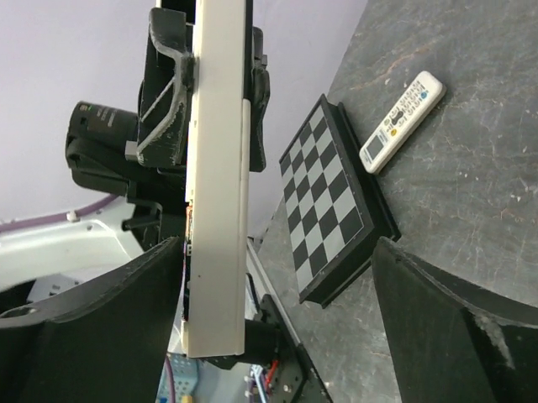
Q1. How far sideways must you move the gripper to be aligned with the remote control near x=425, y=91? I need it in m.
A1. right 0.163 metres

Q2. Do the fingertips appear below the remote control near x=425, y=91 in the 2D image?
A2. yes

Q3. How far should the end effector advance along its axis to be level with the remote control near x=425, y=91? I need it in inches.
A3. 10.6 inches

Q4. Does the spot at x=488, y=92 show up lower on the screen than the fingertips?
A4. no

